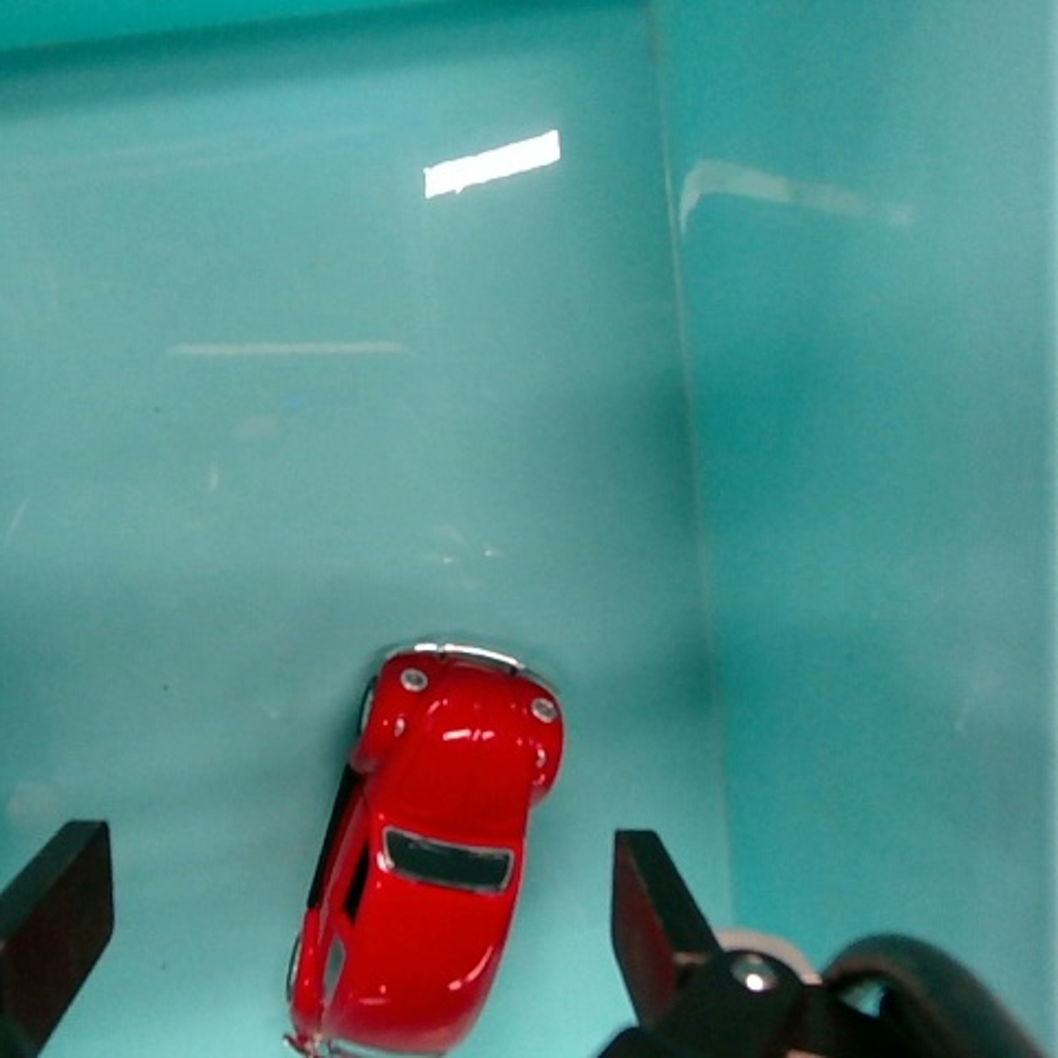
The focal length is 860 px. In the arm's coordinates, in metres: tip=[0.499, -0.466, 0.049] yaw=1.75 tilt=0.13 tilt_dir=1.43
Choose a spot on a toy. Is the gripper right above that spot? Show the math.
Toy: at (435, 849)
Spot straight below the gripper: (361, 776)
Offset right in the image ≈ 0.015 m
Offset up in the image ≈ -0.012 m
Image right, in the arm's axes = (cos(yaw), sin(yaw)) = (cos(1.75), sin(1.75)) = (-0.178, 0.984)
Image up, in the arm's axes = (-sin(yaw), cos(yaw)) = (-0.984, -0.178)
Move = offset right × image right + offset up × image up = 0.015 × (-0.178, 0.984) + (-0.012) × (-0.984, -0.178) = (0.009, 0.017) m
Target = tip + move = (0.499, -0.466) + (0.009, 0.017) = (0.508, -0.449) m
Distance to move = √(0.009² + 0.017²) = 0.019 m
Lined up (within 0.02 m)? 0.019 < 0.02, so yes
